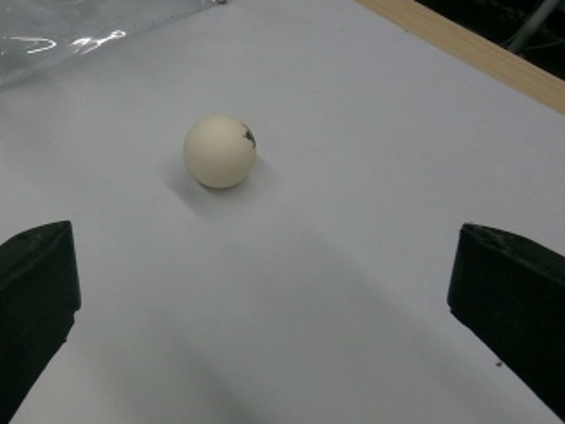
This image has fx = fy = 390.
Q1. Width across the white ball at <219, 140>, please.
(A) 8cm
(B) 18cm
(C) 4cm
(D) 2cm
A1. C

